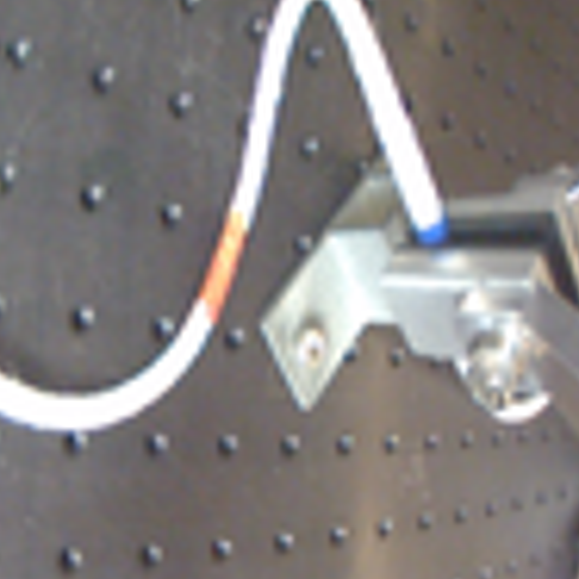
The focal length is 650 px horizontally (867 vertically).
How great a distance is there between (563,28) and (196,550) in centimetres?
29.2

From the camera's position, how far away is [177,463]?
18.7 centimetres

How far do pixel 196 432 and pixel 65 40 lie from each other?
0.092 m

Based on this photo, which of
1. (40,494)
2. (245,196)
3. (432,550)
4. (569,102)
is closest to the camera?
(40,494)

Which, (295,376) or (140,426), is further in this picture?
(295,376)

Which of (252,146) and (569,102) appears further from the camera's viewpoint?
(569,102)

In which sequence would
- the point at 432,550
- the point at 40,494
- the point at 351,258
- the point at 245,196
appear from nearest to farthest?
the point at 40,494, the point at 245,196, the point at 351,258, the point at 432,550

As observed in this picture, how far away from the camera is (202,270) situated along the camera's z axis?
0.630 ft

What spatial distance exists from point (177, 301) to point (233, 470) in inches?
1.73

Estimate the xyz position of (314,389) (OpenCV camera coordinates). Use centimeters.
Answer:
(0.8, 2.5, 21.7)

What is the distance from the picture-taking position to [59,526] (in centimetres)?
16.3

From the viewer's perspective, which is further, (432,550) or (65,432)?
(432,550)

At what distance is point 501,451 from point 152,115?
204 millimetres

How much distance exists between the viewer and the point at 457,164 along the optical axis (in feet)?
0.891

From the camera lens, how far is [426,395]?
25.8 centimetres

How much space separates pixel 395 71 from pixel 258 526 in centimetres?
13.7

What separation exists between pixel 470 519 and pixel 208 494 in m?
0.140

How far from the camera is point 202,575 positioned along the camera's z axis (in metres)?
0.192

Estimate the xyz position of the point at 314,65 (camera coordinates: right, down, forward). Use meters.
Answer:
(0.009, -0.058, 0.222)

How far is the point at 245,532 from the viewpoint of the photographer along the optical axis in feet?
0.663

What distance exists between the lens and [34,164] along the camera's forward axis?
15.9cm

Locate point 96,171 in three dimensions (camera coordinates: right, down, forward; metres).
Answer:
(-0.052, -0.024, 0.171)

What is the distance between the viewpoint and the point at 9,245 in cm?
15.5
